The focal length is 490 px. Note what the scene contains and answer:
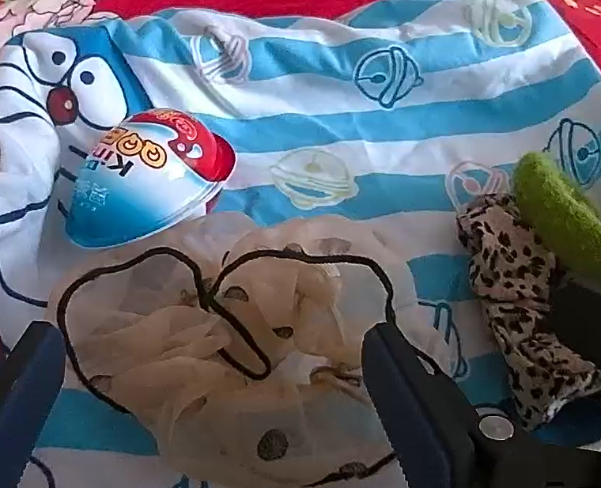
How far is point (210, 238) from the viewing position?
5.66 inches

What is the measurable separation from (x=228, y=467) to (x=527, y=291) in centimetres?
11.7

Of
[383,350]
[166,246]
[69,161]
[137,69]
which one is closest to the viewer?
[383,350]

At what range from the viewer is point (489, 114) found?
0.802 ft

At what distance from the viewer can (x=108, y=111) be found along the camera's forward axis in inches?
7.70

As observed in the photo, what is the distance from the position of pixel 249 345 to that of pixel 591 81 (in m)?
0.23

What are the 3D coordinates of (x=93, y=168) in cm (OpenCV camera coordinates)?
(-6.9, -2.5, 15.3)

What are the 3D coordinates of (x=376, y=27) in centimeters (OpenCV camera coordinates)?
(4.4, -11.4, 24.2)

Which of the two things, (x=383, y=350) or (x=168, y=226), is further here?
(x=168, y=226)

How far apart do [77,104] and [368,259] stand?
14.1 centimetres

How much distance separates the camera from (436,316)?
0.18m

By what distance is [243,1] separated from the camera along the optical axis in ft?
1.00

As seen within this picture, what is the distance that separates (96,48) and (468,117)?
7.46 inches

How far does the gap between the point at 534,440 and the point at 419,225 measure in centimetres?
13.6

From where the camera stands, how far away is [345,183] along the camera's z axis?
8.52 inches

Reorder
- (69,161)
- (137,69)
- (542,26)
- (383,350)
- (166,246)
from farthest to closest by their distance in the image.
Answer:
(542,26)
(137,69)
(69,161)
(166,246)
(383,350)

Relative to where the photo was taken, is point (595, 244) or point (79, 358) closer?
point (79, 358)

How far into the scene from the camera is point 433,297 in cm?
18.4

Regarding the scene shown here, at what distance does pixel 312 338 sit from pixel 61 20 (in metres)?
0.27

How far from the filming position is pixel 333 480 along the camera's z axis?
128 millimetres

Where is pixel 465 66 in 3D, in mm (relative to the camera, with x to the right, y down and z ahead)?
(87, -88, 230)

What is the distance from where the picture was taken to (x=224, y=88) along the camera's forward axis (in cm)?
22.3
